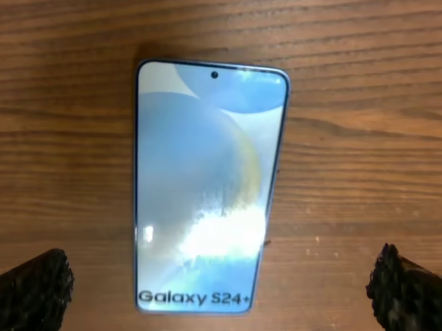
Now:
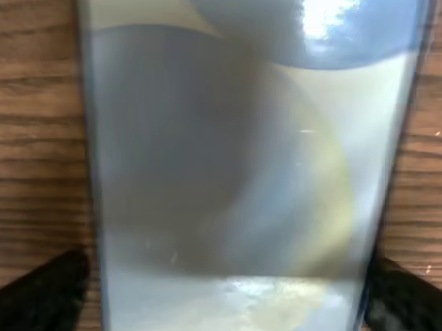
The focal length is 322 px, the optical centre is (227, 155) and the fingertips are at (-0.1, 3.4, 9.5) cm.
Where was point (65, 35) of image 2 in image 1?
[127, 97]
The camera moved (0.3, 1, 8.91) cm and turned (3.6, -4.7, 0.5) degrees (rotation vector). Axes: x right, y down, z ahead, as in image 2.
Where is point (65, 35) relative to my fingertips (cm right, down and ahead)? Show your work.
Same point in image 1: (127, 97)
Lens distortion: small
Corrected for the turn = (127, 97) rotated by (-3.6, 4.7, -0.5) degrees = (156, 119)
Parallax in x = 156 − 65 = 91 px
Pixels from centre = 156 − 227 = -71 px
Depth = (focal length × move right − pixels from centre × move ahead) ÷ parallax = (322 × 0.3 − (-71) × 8.91) ÷ 91 = (96.6 − (-632.61)) ÷ 91 = 729.21 ÷ 91 = 8.0 cm
Right of the camera = (x − centre x) × depth ÷ focal length = (65 − 227) × 8.0 ÷ 322 = -4.0 cm
Down from the camera = (y − centre y) × depth ÷ focal length = (35 − 155) × 8.0 ÷ 322 = -3.0 cm
From the fingertips = (right, down, depth) − fingertips = (-4.0, -3.0, 8.0) − (-0.1, 3.4, 9.5) = (-3.9, -6.4, -1.5) cm
Between the fingers? no
